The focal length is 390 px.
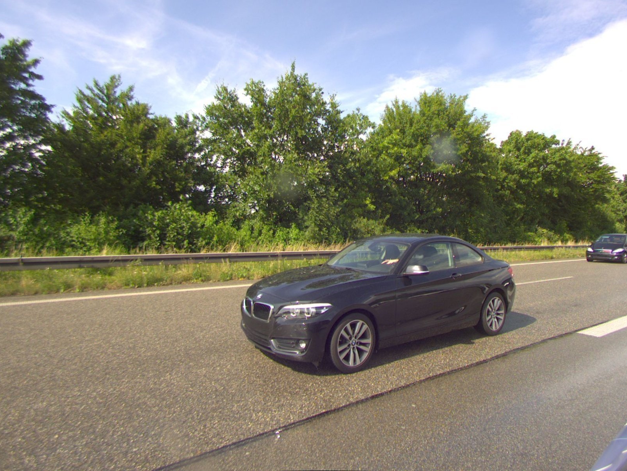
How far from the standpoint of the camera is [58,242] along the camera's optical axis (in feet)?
40.3

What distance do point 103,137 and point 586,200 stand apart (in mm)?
37284

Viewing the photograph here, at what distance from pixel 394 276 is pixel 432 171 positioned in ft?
60.7

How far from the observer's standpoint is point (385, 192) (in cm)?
2244

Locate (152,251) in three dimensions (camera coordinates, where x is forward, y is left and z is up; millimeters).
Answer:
(13773, 5600, -535)

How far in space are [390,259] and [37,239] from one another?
11.0 metres

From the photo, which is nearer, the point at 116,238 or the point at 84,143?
the point at 116,238

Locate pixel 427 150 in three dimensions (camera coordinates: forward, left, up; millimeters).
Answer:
(21131, -6291, 4496)

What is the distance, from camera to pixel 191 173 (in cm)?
1790

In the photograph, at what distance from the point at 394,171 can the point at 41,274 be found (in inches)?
612

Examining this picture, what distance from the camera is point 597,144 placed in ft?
109

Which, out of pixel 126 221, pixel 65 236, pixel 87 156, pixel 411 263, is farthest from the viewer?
pixel 87 156

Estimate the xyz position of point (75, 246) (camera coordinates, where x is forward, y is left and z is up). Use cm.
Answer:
(1262, 753, -34)

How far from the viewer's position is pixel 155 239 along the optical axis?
44.9 ft

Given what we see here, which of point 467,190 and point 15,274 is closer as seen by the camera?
point 15,274

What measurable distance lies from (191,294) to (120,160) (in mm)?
8806

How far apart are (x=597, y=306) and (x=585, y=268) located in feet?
31.7

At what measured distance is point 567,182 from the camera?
31960mm

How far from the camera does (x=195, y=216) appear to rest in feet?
54.1

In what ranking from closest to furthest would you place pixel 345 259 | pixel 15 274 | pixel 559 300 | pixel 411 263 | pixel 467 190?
pixel 411 263 → pixel 345 259 → pixel 559 300 → pixel 15 274 → pixel 467 190

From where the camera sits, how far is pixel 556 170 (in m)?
28.9

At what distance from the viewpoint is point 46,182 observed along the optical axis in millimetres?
14381

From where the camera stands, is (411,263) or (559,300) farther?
(559,300)
